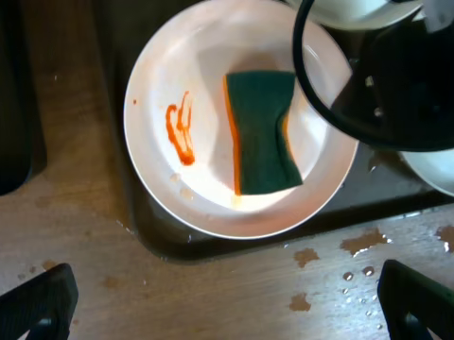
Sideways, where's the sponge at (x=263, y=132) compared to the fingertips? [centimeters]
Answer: right by 2.6 centimeters
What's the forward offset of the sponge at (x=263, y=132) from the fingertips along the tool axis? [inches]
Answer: 5.7 inches
